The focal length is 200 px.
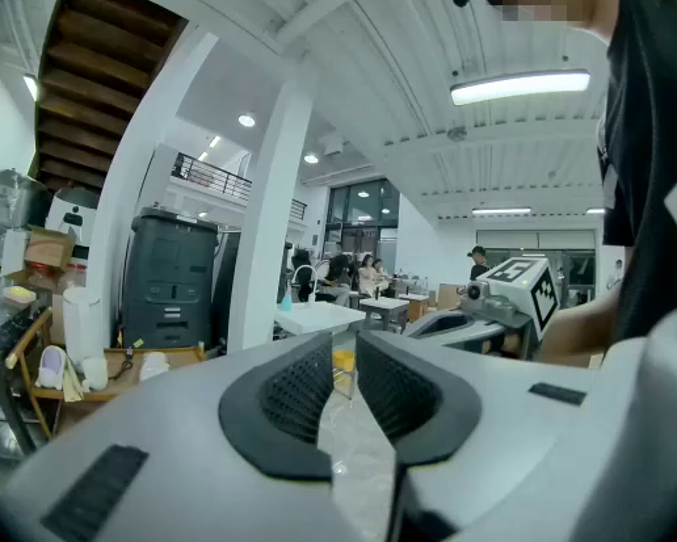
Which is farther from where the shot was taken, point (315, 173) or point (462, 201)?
point (315, 173)

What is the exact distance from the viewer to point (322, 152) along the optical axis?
185.77 inches

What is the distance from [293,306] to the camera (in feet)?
5.13

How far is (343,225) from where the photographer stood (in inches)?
269.26

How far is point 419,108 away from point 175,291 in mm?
2761

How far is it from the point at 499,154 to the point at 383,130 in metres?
1.75

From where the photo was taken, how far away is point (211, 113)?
2778 mm

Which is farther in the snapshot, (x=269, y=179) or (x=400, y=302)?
(x=400, y=302)

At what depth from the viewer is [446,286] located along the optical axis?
4.91 meters

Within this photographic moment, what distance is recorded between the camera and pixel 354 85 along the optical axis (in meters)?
1.44

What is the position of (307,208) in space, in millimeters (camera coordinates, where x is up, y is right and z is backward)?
(2430, -1216, -7328)

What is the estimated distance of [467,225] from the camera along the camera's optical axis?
15.862 ft

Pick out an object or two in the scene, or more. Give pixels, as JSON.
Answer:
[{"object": "strip light", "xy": [520, 87]}]

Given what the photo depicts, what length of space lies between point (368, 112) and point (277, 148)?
1.42 m

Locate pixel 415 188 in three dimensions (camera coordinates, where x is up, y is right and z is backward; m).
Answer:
(1.605, 1.523, -3.491)

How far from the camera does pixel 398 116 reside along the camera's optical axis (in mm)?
1798

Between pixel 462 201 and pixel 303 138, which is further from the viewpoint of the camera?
pixel 462 201

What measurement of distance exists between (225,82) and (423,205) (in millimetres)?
4641
